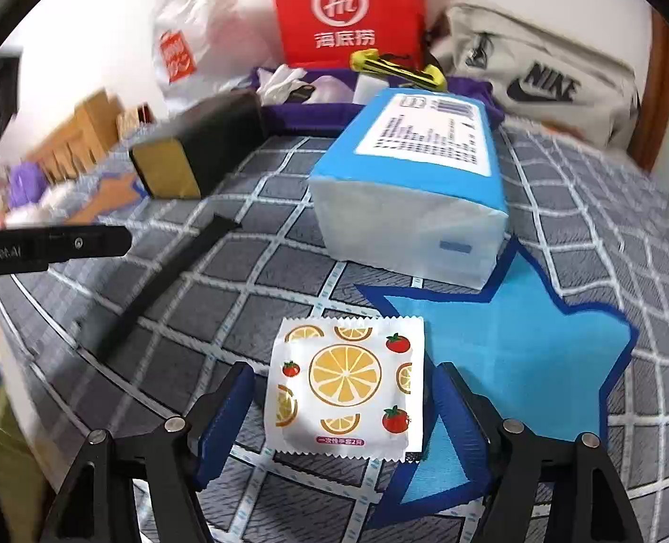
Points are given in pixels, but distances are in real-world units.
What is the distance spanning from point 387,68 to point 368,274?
0.760 ft

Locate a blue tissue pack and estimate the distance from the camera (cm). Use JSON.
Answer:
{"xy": [413, 177], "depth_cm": 11.5}

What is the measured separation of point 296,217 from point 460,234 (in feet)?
0.364

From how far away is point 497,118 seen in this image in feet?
0.736

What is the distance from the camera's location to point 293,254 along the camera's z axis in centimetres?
16.9

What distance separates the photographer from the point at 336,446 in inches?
3.90

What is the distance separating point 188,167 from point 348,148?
14.2 centimetres

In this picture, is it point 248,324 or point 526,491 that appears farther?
point 248,324

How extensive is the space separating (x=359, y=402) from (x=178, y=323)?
108 millimetres

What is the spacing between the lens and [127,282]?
17.1 cm

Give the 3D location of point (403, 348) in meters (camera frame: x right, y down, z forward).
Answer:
(0.029, 0.032, 0.118)

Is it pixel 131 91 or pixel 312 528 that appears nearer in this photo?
pixel 312 528

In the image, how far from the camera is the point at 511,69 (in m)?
0.280

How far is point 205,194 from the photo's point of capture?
0.746 feet

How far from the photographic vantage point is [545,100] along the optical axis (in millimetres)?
284

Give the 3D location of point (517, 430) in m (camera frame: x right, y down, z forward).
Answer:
(0.051, 0.044, 0.061)

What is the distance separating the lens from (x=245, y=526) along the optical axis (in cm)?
7.8

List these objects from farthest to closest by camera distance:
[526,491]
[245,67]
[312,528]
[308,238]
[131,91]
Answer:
1. [131,91]
2. [245,67]
3. [308,238]
4. [312,528]
5. [526,491]
